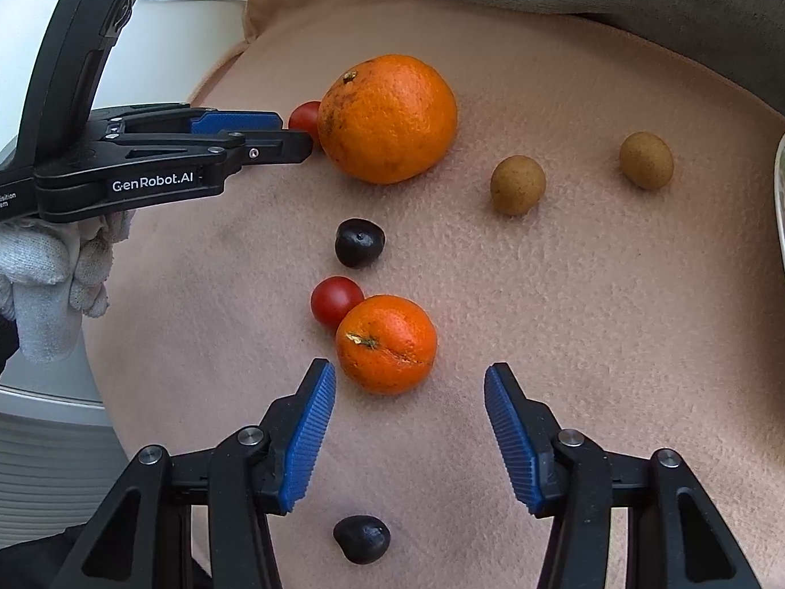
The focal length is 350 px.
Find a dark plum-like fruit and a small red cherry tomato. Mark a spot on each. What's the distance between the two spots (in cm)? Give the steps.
Dark plum-like fruit: at (359, 241), depth ≈ 15.8 cm
Small red cherry tomato: at (336, 300), depth ≈ 15.2 cm
Gap in the image plane ≈ 2.8 cm
Depth gap = 15.8 − 15.2 = 0.6 cm
Total distance = √(gap in the image plane² + depth gap²) = √(2.8² + 0.6²) = 2.9 cm
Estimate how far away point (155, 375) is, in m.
0.198
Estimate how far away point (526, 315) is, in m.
0.142
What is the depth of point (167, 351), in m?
0.199
